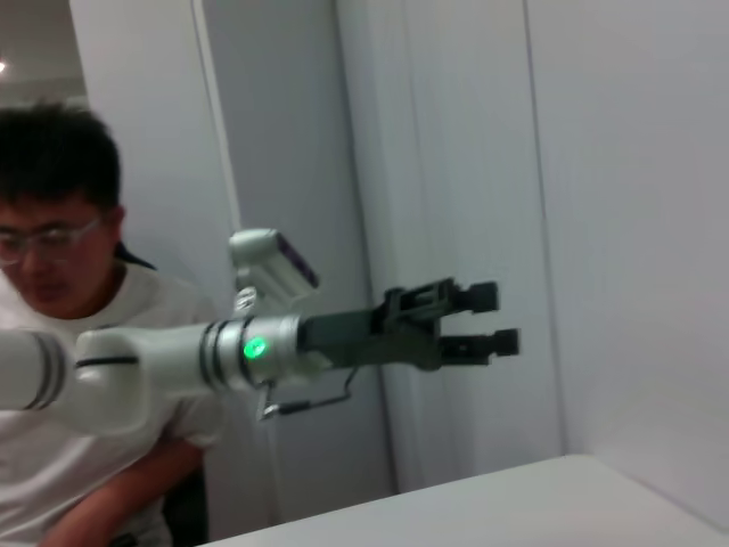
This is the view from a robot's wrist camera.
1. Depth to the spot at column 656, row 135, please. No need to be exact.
70 cm
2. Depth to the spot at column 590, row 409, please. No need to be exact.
88 cm
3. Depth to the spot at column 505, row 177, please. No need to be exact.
96 cm
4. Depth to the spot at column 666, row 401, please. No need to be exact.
75 cm
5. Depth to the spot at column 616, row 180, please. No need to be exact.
76 cm
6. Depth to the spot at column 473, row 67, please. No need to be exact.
99 cm
